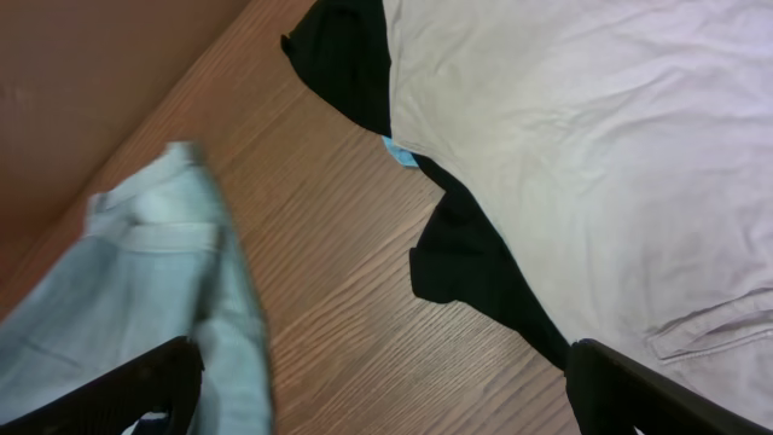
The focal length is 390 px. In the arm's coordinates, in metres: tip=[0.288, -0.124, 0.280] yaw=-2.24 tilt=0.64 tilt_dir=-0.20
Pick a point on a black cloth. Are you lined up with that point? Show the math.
Black cloth: pixel (465, 271)
Spot straight below the gripper: (481, 295)
Gap right in the image ≈ -0.013 m
Gap up in the image ≈ 0.021 m
Image right, in the arm's axes = (cos(yaw), sin(yaw)) = (cos(-2.24), sin(-2.24)) = (-0.620, -0.784)
Image up, in the arm's axes = (-sin(yaw), cos(yaw)) = (0.784, -0.620)
Move = gap right × image right + gap up × image up = -0.013 × (-0.620, -0.784) + 0.021 × (0.784, -0.620) = (0.025, -0.003) m
Target = tip + move = (0.288, -0.124) + (0.025, -0.003) = (0.313, -0.127) m
Distance to move = √(0.025² + (-0.003)²) = 0.025 m
Lined up (within 0.02 m)? 0.025 ≥ 0.02, so no
